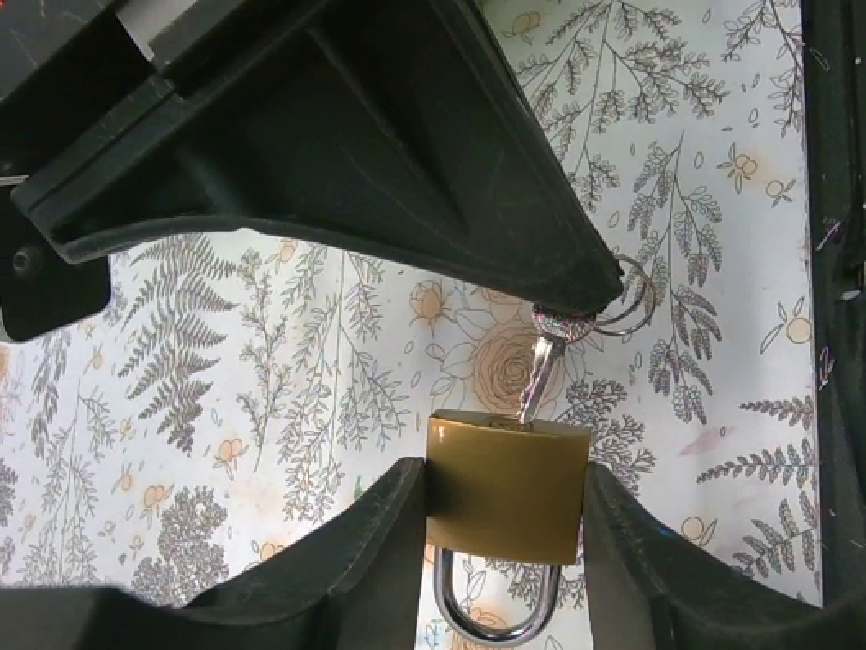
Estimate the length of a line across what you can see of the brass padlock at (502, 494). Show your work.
Actual size: about 3.2 cm
Opposite edges: (495, 557), (511, 419)
Size in pixels = sqrt((511 - 495)^2 + (557 - 419)^2) = 139 px
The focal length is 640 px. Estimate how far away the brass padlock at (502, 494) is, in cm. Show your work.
Distance from the camera = focal length * actual size / size in pixels = 640 * 3.2 / 139 = 14.7 cm
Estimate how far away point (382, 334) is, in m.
0.29
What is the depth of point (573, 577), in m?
0.23
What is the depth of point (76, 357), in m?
0.40
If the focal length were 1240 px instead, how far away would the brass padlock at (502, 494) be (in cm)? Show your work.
Distance from the camera = focal length * actual size / size in pixels = 1240 * 3.2 / 139 = 28.5 cm
